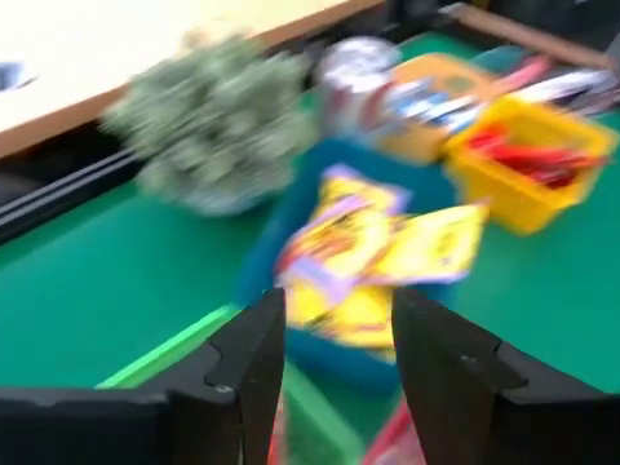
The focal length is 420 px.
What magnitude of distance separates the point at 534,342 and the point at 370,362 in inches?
6.53

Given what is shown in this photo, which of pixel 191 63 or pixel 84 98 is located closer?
pixel 191 63

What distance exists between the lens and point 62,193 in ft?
1.16

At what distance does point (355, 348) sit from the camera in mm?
230

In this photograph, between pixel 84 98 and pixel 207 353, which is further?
pixel 84 98

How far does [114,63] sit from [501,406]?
563 millimetres

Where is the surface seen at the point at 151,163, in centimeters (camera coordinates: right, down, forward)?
(-11.1, -4.9, 28.8)

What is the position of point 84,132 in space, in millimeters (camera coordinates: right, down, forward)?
(-255, -113, 457)

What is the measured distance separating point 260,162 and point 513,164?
9.89 inches

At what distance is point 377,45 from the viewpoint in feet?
1.20

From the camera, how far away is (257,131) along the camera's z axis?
11.63 inches

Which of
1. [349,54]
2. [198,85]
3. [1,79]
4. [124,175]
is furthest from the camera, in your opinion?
[1,79]

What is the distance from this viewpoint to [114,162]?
0.39 metres

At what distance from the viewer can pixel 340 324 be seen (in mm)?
282

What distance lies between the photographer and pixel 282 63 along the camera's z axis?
0.31m

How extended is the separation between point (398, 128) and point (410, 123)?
0.047ft

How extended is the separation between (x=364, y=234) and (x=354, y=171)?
83 mm

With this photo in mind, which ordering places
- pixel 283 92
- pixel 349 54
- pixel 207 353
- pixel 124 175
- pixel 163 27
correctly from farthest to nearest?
pixel 163 27, pixel 124 175, pixel 349 54, pixel 283 92, pixel 207 353

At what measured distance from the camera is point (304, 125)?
34.1 cm

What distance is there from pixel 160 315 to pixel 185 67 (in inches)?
7.01

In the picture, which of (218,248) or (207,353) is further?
(218,248)

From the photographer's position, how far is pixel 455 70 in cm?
51.1

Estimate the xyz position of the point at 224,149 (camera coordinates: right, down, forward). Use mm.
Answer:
(-59, -57, 285)
